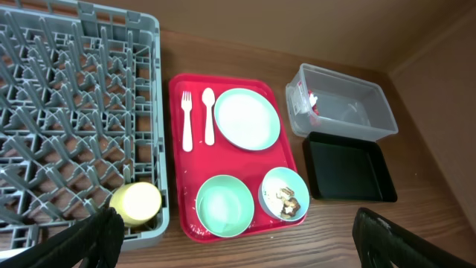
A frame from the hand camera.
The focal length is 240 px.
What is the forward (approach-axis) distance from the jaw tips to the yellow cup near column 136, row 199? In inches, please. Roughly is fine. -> Looks like 8 inches.
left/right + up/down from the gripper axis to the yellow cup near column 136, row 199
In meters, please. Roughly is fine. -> Shift 0.15 meters to the left and 0.17 meters down.
